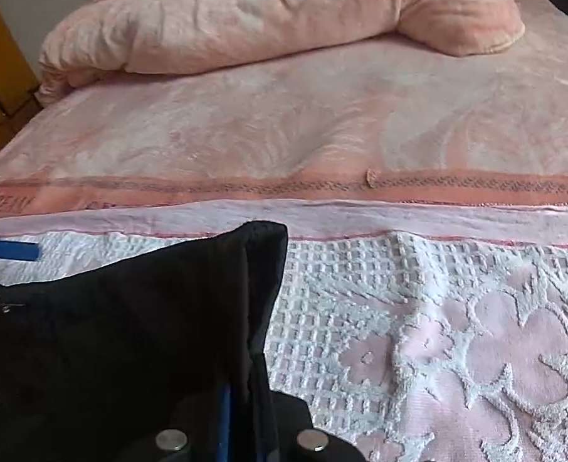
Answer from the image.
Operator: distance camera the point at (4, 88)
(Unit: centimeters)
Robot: 182.1 cm
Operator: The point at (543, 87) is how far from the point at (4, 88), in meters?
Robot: 2.599 m
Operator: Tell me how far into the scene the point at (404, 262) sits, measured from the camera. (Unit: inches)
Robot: 11.4 in
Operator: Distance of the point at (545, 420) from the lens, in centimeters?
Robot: 17.9 cm
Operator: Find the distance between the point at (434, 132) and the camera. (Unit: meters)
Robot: 0.419 m
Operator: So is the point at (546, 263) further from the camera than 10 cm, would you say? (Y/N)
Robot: Y
